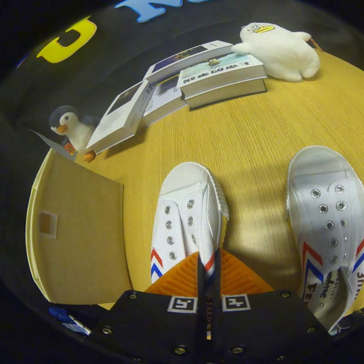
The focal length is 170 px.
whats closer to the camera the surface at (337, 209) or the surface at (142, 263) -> surface at (337, 209)
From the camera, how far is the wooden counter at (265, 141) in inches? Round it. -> 8
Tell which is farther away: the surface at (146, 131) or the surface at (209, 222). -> surface at (146, 131)
